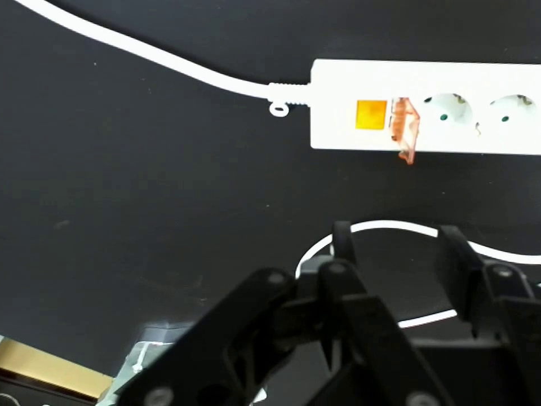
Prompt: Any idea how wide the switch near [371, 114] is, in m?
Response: 0.019

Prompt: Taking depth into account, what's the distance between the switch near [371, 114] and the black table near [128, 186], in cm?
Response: 22.2

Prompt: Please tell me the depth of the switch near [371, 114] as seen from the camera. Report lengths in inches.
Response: 10.8

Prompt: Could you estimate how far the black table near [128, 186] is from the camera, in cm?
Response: 35.9

